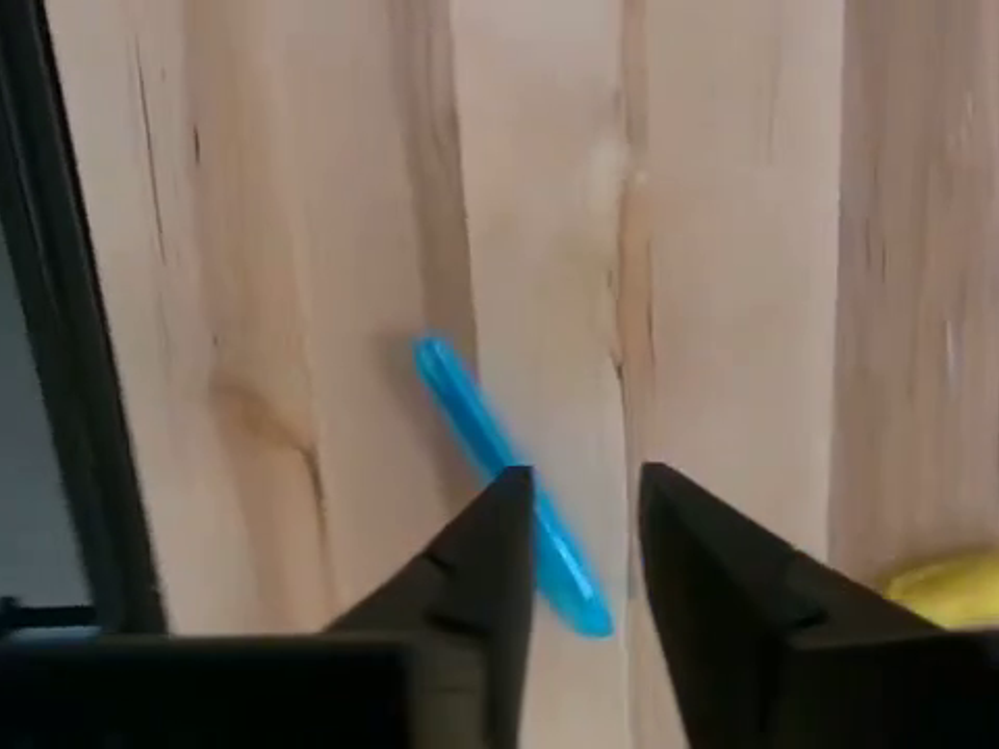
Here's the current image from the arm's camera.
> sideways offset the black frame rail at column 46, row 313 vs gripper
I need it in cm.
left 13.5
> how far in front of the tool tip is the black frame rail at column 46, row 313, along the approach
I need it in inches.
2.8
